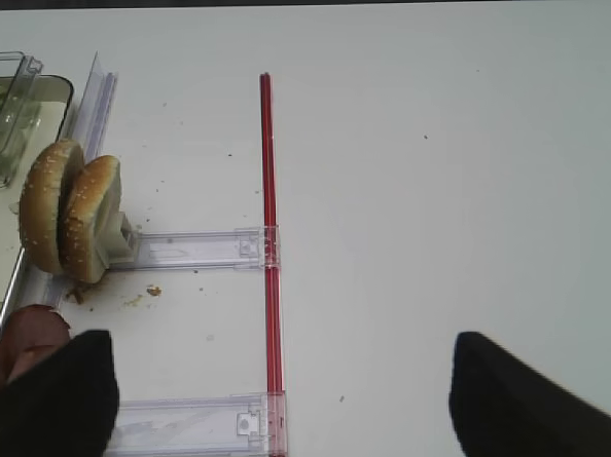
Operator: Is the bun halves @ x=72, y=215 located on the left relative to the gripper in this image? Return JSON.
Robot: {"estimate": true}
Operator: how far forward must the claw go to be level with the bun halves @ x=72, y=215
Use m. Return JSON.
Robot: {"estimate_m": 0.167}
